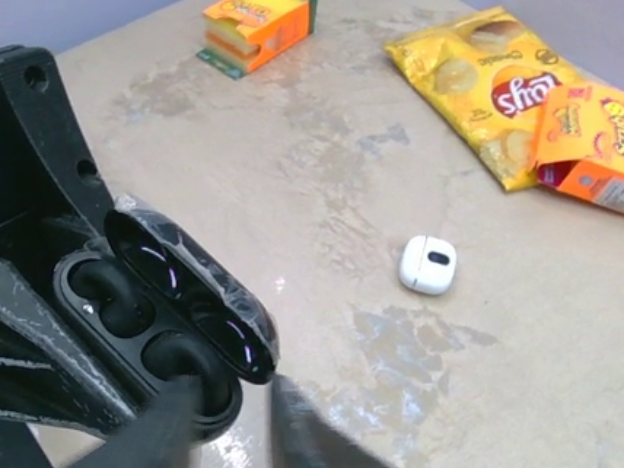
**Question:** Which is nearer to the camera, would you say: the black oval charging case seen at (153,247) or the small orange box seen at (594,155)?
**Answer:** The black oval charging case.

